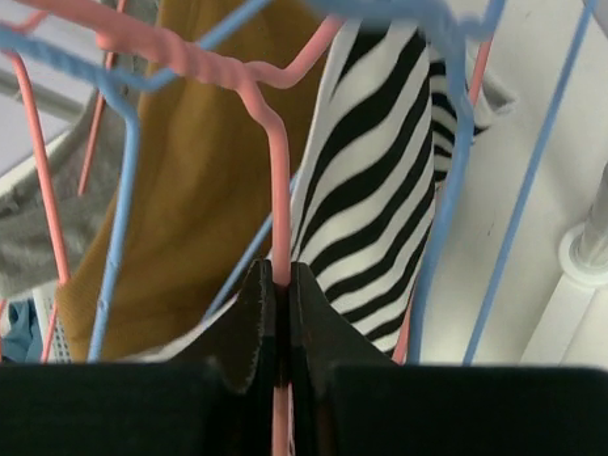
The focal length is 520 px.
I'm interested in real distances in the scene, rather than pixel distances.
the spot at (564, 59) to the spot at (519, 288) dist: 23cm.
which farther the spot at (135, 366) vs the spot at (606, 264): The spot at (606, 264).
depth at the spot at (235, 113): 28cm.
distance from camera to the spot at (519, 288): 50cm.
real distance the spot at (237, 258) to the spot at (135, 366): 28cm.
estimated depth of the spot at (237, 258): 32cm.
